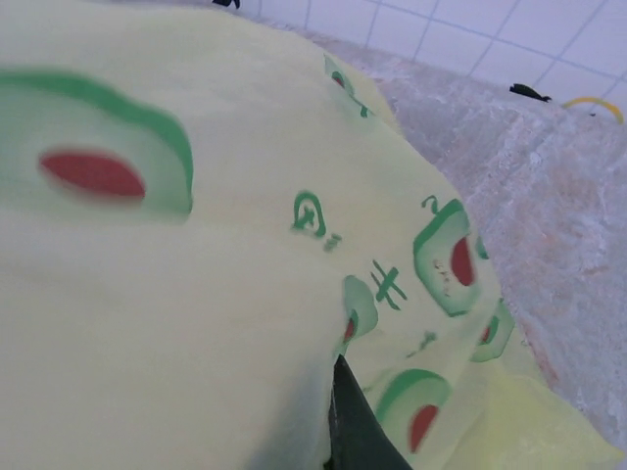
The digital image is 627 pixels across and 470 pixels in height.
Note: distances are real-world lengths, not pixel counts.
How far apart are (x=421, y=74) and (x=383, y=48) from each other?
0.067 m

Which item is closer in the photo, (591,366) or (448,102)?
(591,366)

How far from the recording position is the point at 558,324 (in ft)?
1.020

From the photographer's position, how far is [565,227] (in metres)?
0.356

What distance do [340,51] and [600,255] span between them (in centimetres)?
33.6

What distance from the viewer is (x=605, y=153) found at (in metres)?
0.406

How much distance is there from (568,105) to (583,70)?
4.7 centimetres

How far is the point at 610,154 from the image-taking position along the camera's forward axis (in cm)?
40.6

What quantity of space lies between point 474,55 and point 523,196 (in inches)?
7.35

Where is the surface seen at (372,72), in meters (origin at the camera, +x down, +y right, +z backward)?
(-0.181, 0.062, -0.424)

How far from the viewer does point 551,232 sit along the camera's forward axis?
0.351 meters

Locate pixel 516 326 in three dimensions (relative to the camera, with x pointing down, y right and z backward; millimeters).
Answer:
(71, 155, -296)

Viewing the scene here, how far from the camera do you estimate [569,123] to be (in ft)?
1.381

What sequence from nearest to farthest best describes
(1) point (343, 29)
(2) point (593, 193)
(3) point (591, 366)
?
(3) point (591, 366)
(2) point (593, 193)
(1) point (343, 29)

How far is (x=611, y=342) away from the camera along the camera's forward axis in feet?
1.012

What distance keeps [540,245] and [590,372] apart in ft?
0.361

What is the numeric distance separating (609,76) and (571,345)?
1.013ft

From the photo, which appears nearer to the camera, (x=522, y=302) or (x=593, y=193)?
(x=522, y=302)

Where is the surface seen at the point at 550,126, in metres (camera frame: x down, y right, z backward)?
(-0.119, 0.255, -0.416)

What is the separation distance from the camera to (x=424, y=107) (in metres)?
0.408

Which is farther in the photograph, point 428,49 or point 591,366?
point 428,49

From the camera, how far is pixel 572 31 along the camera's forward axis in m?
0.389

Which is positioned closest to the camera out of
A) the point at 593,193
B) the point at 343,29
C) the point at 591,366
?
the point at 591,366
